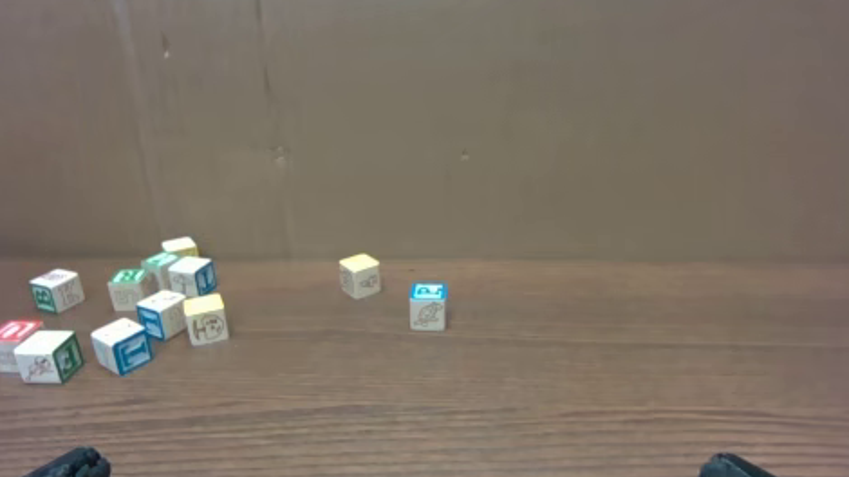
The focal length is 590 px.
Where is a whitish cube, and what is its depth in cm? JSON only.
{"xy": [123, 349], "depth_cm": 44.8}
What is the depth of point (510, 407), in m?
0.40
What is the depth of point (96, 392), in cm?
42.8
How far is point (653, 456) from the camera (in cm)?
35.4
